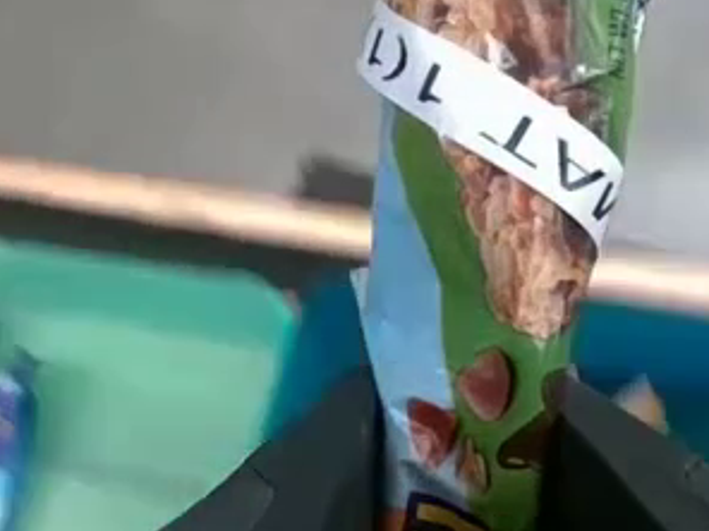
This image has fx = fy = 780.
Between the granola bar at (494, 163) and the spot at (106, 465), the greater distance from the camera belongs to the spot at (106, 465).
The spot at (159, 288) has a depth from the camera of 30.3 cm.
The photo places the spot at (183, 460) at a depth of 32.4 cm.
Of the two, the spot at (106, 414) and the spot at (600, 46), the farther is the spot at (106, 414).
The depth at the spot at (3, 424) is 31.8 cm.
